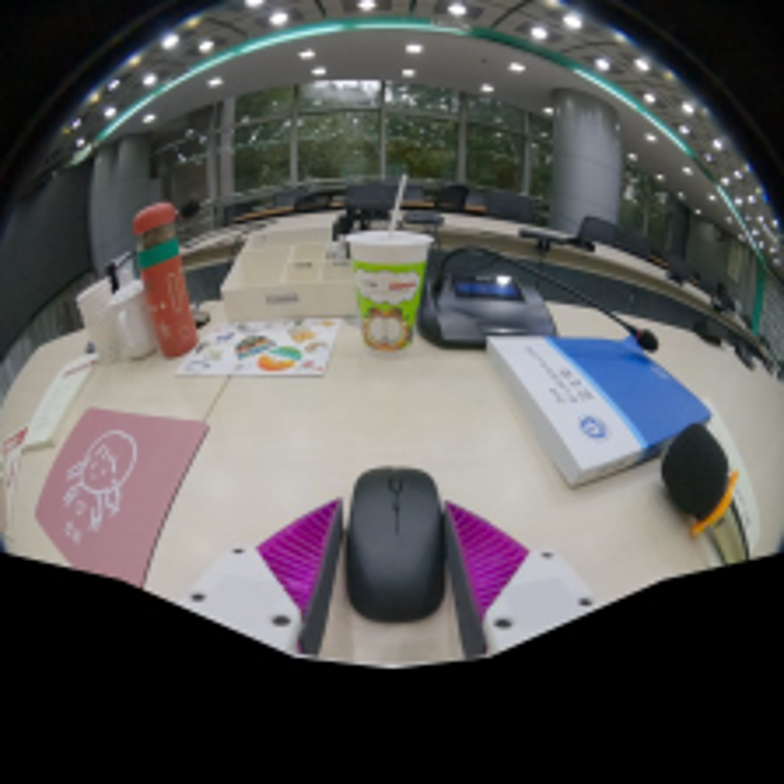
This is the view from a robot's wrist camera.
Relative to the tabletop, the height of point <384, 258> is 11.8cm.
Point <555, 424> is 2.5cm above the tabletop.
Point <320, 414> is 0.0cm above the tabletop.
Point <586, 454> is 2.7cm above the tabletop.
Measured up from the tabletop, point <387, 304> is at 6.8cm.
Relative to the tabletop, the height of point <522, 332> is 2.0cm.
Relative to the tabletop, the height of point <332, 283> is 5.3cm.
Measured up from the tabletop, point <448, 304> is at 3.8cm.
